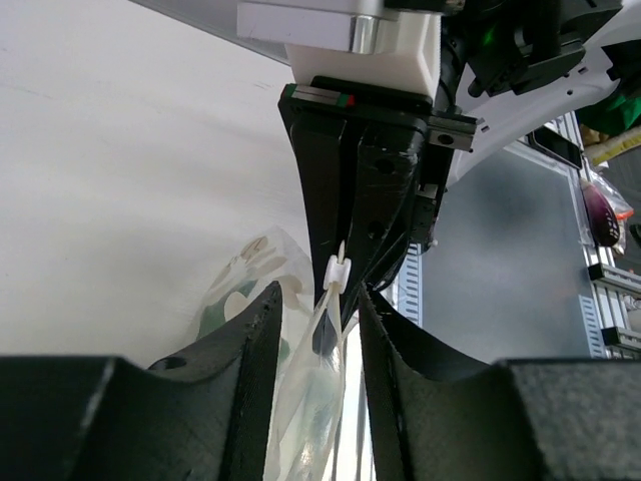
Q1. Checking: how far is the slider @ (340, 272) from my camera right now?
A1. 18.6 centimetres.

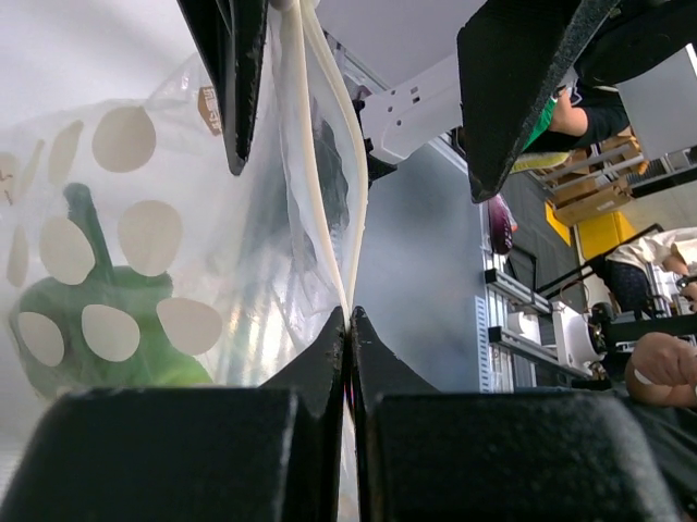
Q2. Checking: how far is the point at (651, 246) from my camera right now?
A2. 241.9 centimetres.

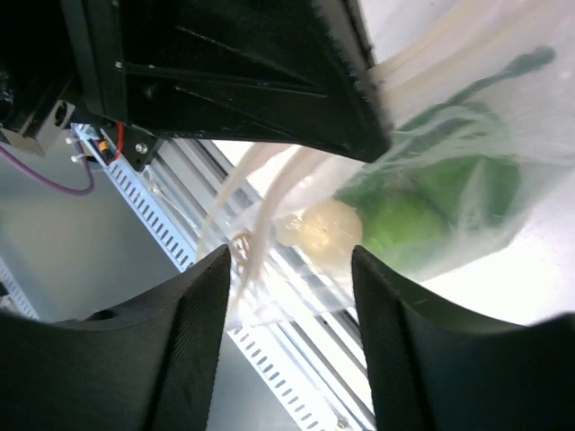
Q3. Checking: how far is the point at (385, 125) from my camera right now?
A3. 11.6 centimetres.

